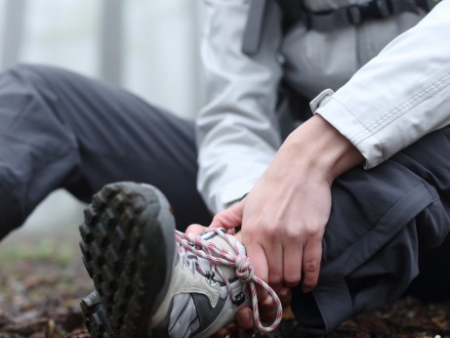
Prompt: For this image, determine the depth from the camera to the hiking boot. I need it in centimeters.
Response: roughly 119 cm

